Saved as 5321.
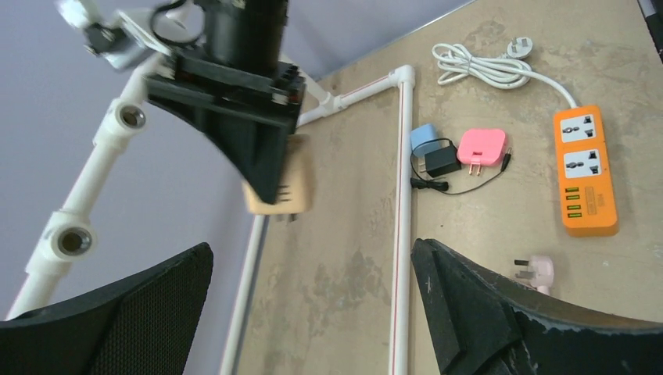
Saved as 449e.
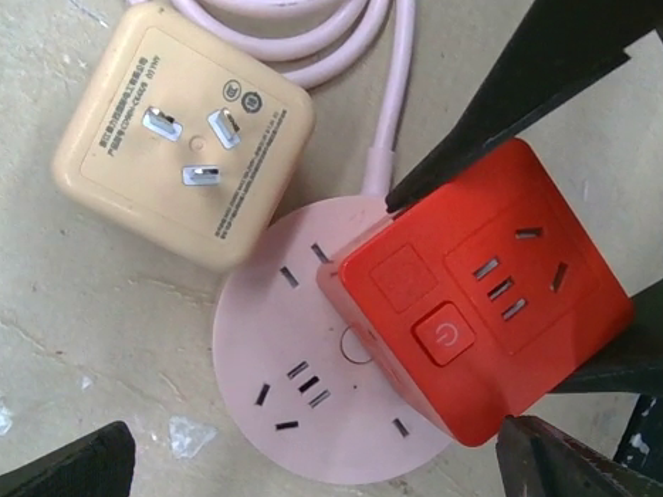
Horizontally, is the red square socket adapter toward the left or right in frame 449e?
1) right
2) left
1
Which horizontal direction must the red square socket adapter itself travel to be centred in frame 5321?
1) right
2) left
2
